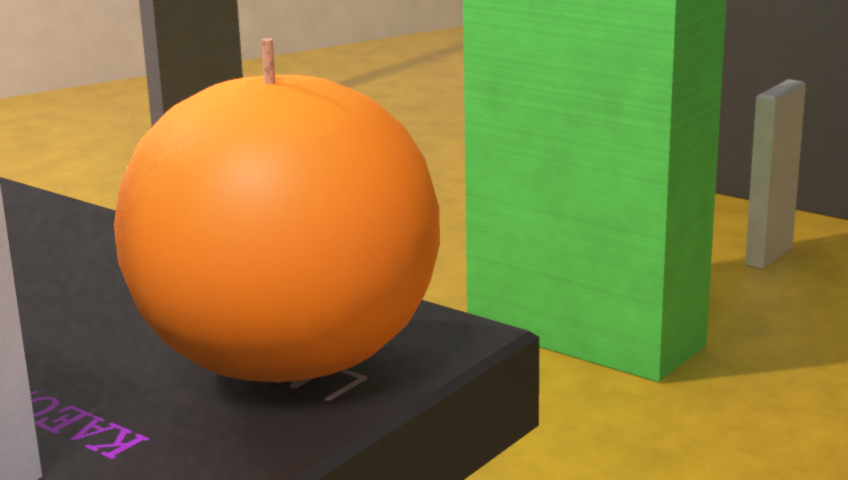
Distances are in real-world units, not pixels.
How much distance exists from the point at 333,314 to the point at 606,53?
4.886ft

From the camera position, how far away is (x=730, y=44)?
244.5 centimetres

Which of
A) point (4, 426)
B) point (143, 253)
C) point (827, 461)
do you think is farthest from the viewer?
point (827, 461)

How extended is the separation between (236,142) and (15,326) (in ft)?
0.20

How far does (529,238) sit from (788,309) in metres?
0.45

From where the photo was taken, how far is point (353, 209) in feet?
0.97

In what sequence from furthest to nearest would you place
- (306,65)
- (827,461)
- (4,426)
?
(306,65)
(827,461)
(4,426)

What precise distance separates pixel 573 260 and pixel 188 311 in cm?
159.8

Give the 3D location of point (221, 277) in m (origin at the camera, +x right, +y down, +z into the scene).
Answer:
(-0.043, 0.008, 0.292)

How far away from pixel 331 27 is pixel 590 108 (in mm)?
2042

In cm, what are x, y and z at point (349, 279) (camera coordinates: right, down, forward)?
(-1.6, 0.9, 29.6)

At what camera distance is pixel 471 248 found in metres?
1.98

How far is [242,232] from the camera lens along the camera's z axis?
289 mm

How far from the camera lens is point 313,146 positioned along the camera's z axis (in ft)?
0.97

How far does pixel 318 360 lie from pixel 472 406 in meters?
0.05

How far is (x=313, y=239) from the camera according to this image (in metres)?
0.29

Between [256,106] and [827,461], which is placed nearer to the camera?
[256,106]

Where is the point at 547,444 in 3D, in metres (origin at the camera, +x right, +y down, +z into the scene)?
(0.154, 0.255, 1.707)

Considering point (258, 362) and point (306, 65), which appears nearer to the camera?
point (258, 362)

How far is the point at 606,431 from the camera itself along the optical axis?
1734 mm

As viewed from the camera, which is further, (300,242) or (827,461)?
(827,461)

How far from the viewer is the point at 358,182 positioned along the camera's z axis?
0.30 m

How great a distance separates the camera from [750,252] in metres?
2.21
